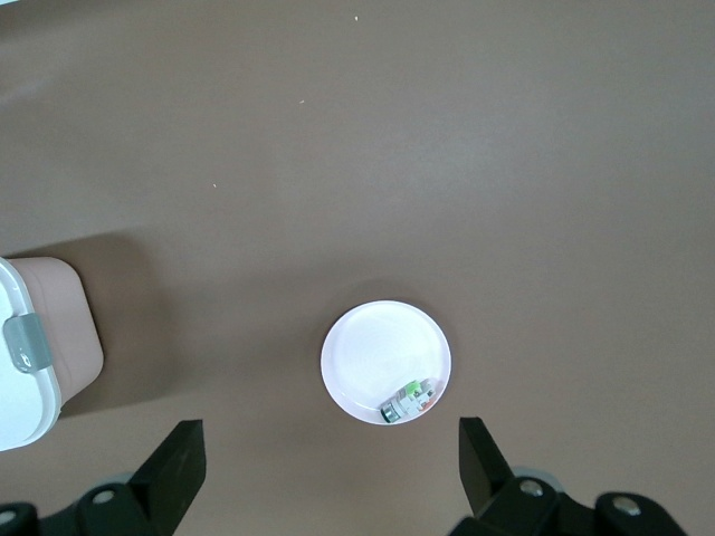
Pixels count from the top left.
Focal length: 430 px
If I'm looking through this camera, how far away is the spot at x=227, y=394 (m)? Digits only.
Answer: 0.647
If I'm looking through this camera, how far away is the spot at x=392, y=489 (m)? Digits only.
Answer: 0.661
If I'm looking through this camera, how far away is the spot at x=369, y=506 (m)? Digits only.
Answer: 0.666
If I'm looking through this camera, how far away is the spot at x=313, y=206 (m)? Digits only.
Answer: 0.603
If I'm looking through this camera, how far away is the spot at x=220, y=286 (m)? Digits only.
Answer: 0.624
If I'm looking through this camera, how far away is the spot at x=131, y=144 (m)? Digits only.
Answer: 0.599
